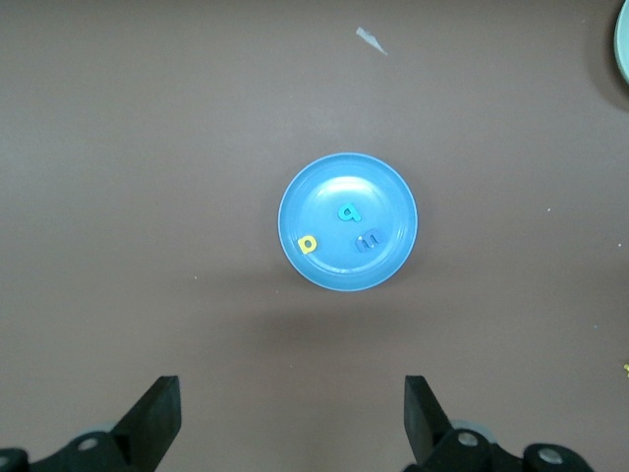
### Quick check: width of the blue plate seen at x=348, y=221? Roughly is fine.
197 mm

